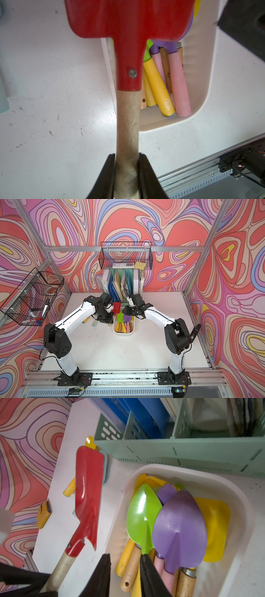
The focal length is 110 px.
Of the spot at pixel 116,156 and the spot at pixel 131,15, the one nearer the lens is the spot at pixel 131,15.
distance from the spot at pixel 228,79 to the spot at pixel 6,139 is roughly 48.9 centimetres
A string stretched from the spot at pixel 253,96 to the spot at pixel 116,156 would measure 44.1 centimetres.
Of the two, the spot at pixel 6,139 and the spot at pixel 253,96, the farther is the spot at pixel 253,96.
